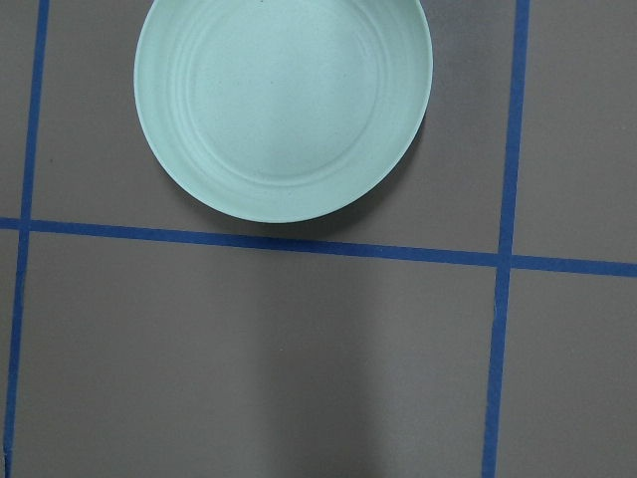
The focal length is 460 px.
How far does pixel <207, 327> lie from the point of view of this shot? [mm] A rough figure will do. 384 millimetres
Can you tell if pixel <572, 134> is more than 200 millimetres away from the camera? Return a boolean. true
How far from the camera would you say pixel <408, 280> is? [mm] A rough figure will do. 362 millimetres
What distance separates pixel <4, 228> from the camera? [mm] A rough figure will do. 410 millimetres
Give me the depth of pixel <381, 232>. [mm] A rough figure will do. 365 millimetres
